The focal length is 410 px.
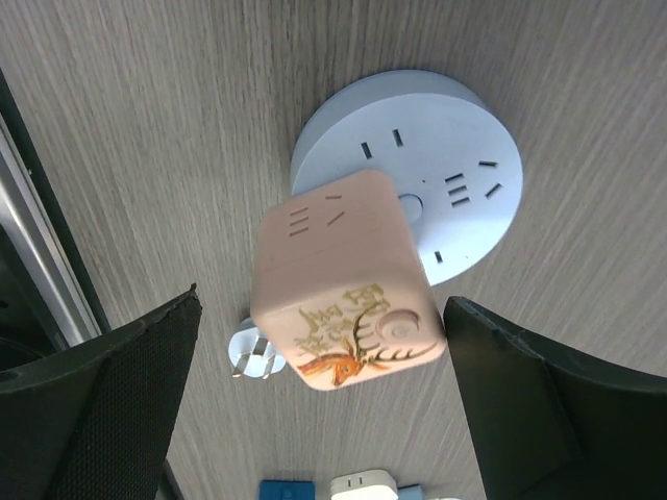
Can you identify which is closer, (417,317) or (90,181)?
(417,317)

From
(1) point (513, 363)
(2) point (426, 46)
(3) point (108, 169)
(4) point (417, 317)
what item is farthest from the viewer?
(3) point (108, 169)

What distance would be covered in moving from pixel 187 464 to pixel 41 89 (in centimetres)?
35.4

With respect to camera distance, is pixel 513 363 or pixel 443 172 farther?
pixel 443 172

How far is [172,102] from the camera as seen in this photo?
17.3cm

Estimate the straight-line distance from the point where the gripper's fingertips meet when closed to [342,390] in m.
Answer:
0.194

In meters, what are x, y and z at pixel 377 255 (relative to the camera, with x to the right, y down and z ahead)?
(0.013, 0.001, 0.123)

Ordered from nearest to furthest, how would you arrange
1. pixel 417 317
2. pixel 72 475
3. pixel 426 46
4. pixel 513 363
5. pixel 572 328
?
1. pixel 72 475
2. pixel 513 363
3. pixel 417 317
4. pixel 426 46
5. pixel 572 328

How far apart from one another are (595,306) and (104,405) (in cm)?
29.3

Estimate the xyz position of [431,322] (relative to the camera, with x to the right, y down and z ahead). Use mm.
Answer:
(32, 23, 136)

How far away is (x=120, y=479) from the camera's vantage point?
0.092m

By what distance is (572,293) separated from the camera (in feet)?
0.864

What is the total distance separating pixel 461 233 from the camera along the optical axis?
187 millimetres

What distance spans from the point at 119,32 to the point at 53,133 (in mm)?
57

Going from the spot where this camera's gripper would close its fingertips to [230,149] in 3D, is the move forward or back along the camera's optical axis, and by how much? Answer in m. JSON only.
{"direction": "forward", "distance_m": 0.039}

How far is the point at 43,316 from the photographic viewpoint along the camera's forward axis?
244 millimetres

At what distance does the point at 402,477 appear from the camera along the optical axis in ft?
1.440

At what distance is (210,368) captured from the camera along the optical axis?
0.294 meters

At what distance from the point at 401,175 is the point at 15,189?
0.182 m

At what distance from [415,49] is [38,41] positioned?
0.482ft

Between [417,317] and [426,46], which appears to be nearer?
[417,317]

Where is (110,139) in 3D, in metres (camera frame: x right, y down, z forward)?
(-0.100, -0.051, 0.182)

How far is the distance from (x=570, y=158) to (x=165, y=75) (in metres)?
0.191

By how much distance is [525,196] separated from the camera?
0.699ft

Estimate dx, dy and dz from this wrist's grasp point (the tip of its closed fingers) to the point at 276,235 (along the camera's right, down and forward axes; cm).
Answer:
(-1.7, -2.4, -0.3)

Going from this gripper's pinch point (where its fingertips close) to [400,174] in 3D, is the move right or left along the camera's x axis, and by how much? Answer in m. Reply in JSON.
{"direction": "right", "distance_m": 0.030}

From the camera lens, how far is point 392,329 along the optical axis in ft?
0.440
